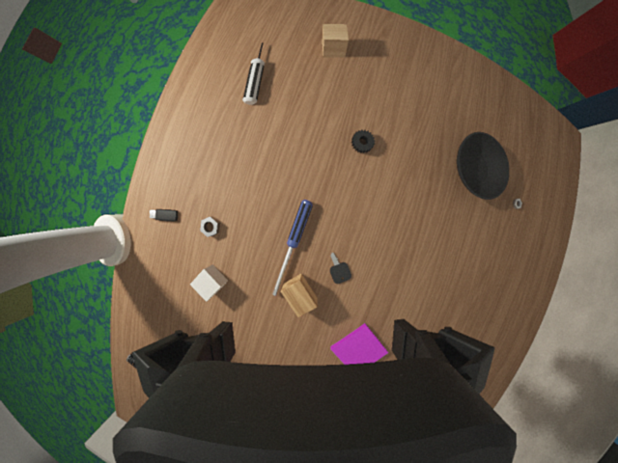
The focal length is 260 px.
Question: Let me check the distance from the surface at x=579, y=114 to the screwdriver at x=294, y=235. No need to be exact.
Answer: Approximately 1553 mm

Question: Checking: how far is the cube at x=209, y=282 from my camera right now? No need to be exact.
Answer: Approximately 342 mm

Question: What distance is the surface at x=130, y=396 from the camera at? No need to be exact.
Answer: Approximately 406 mm

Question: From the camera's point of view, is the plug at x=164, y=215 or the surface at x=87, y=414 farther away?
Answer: The surface at x=87, y=414

